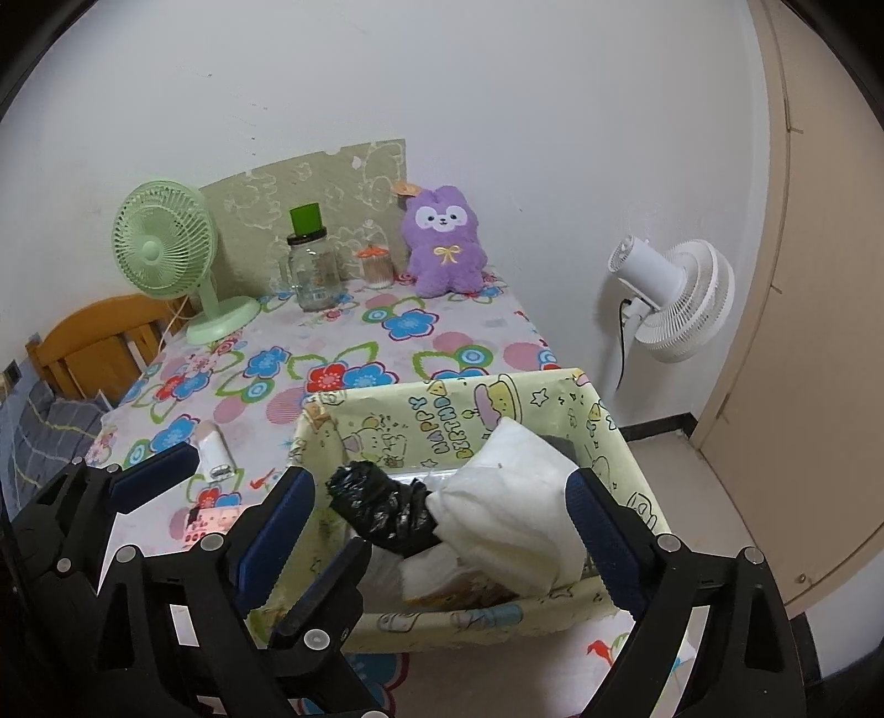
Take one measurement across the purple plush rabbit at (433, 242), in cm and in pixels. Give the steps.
Real span ≈ 12.1 cm
Edges: (408, 246), (477, 236)
Span in pixels = sqrt((477 - 408)^2 + (246 - 236)^2) = 70 px
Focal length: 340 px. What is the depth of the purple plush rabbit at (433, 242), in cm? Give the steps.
Depth = focal length * real span / span in pixels = 340 * 12.1 / 70 = 58.8 cm
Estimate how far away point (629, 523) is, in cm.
7.6
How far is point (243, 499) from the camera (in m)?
0.267
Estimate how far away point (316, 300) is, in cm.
55.5
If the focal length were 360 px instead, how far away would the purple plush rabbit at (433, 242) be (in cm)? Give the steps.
Depth = focal length * real span / span in pixels = 360 * 12.1 / 70 = 62.2 cm
